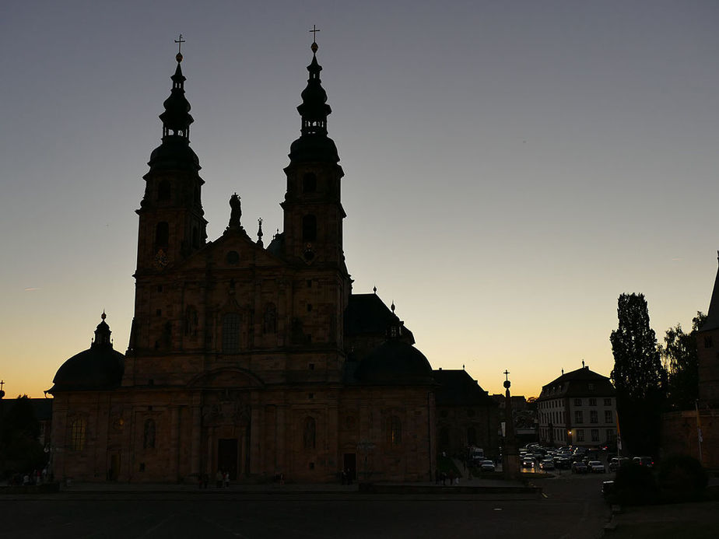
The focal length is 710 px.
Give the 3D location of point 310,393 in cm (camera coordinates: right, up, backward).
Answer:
(-388, -972, -5594)

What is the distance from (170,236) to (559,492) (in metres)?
37.6

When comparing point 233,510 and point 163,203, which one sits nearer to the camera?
point 233,510

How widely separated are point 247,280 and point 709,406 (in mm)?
45587

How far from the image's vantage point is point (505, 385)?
51.0m

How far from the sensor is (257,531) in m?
29.5

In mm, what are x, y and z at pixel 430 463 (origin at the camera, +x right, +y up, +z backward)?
(5511, -15058, -55094)

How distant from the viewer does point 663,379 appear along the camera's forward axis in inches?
2854

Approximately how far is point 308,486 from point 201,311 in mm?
16819

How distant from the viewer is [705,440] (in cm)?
6525

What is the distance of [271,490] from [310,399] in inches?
349

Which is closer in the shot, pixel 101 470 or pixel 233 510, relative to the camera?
pixel 233 510

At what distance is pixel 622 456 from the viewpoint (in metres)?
72.4

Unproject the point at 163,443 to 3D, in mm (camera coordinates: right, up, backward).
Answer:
(-15657, -13890, -56719)

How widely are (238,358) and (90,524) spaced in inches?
999

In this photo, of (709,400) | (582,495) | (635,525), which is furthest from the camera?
(709,400)

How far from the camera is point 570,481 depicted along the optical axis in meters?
55.4

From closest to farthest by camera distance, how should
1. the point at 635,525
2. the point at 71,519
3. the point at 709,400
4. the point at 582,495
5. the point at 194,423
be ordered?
1. the point at 635,525
2. the point at 71,519
3. the point at 582,495
4. the point at 194,423
5. the point at 709,400

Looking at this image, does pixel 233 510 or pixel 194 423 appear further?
pixel 194 423

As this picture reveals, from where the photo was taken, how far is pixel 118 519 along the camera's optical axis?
3388cm

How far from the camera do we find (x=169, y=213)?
62.3 metres

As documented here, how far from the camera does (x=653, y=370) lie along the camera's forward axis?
71812mm

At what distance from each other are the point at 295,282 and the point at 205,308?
25.3ft
